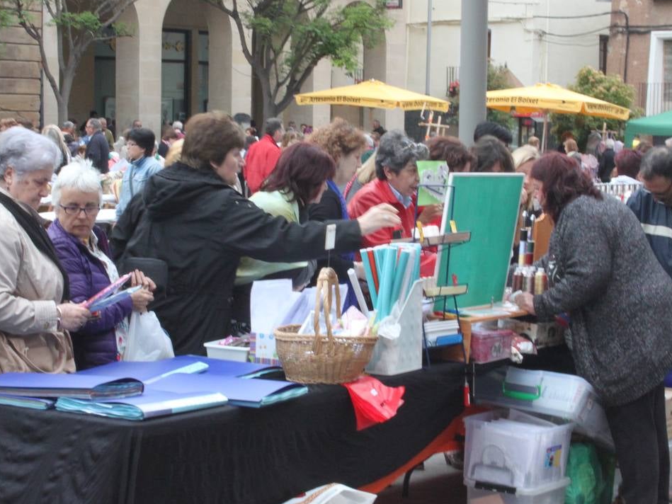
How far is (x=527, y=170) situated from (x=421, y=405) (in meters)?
3.85

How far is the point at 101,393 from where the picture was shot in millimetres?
4001

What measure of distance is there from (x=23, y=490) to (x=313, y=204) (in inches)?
95.7

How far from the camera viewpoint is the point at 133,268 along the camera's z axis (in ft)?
16.0

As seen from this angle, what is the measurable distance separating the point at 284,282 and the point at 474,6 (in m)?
4.09

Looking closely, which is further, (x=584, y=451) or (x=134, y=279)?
(x=584, y=451)

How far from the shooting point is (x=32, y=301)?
4338mm

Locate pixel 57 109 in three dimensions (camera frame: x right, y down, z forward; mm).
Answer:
(-6681, -3425, 29907)

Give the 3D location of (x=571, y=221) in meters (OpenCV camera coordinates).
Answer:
(1.05, -0.14, 5.58)

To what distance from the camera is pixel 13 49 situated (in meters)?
27.7

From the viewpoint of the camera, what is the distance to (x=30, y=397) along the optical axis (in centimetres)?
408

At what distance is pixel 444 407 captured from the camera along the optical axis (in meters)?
5.52

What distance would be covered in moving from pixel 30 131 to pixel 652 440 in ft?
10.1

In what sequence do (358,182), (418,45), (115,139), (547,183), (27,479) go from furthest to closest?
1. (418,45)
2. (115,139)
3. (358,182)
4. (547,183)
5. (27,479)

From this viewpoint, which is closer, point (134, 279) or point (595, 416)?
point (134, 279)

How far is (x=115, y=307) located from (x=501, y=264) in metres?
2.00

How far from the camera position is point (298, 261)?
17.1 ft

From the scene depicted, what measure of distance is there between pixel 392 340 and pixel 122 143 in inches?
830

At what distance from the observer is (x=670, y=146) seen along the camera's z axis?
23.3 ft

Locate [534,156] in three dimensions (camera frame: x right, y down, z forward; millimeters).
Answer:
(1439, -694, 9077)

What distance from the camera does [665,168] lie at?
5990 millimetres

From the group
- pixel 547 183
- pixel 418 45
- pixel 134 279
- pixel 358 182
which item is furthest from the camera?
pixel 418 45

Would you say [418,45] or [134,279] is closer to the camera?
[134,279]
